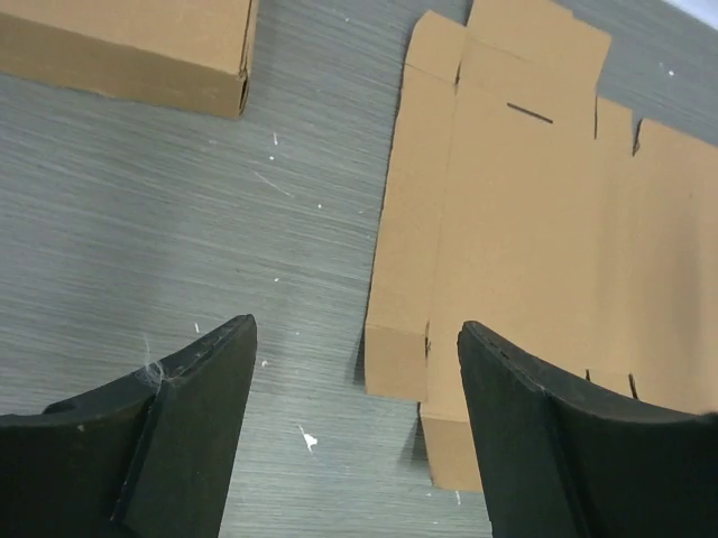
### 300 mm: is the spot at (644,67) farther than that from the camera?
Yes.

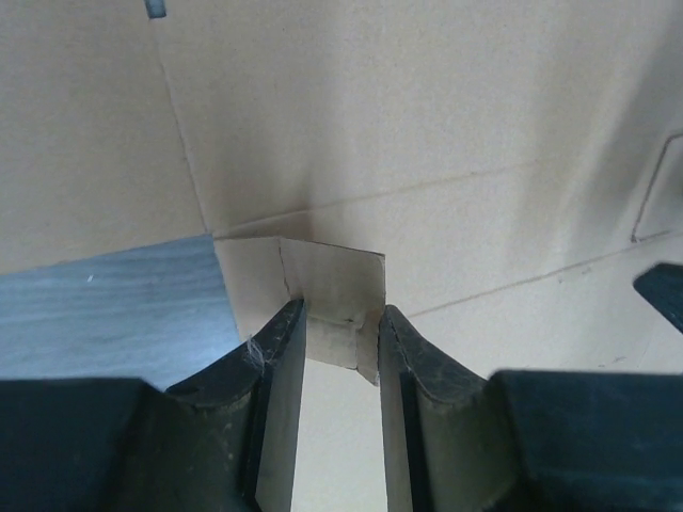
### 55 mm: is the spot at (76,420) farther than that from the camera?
No.

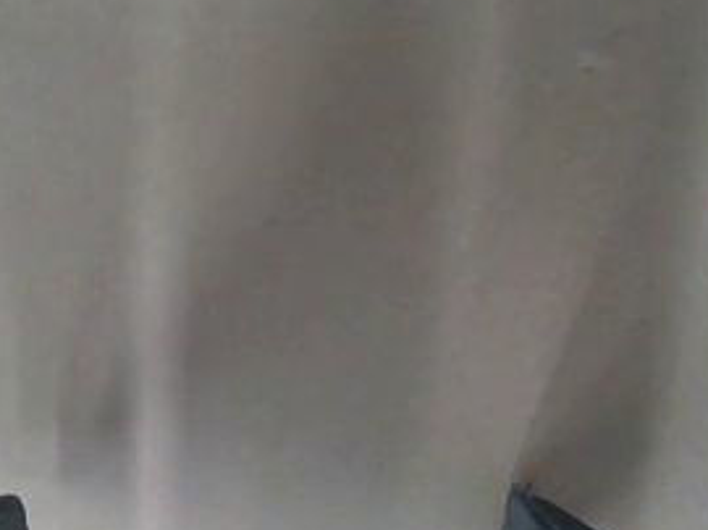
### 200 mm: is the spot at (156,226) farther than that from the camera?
No.

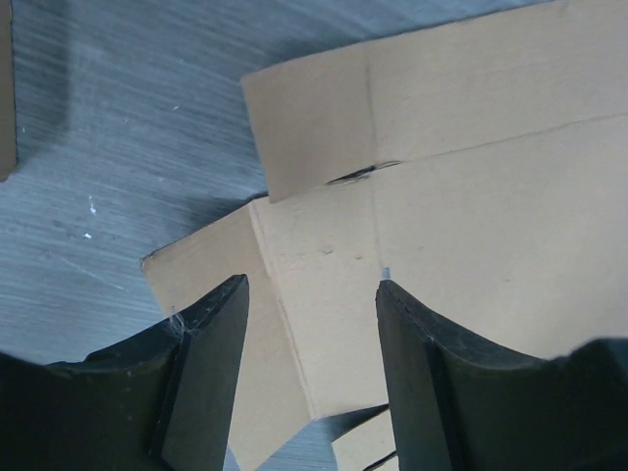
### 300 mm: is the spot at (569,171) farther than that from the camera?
No.

